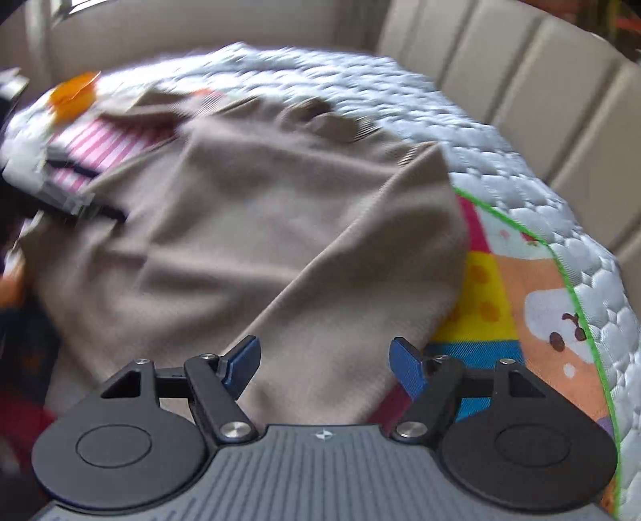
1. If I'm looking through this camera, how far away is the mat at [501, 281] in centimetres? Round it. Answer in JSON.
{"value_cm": 26}
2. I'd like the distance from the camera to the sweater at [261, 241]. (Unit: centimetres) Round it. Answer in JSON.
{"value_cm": 23}
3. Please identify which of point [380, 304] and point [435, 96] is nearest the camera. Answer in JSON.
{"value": "point [380, 304]"}
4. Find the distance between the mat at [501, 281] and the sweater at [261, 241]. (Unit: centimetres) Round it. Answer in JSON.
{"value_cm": 23}
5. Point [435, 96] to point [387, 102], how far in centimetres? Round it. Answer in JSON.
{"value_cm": 20}
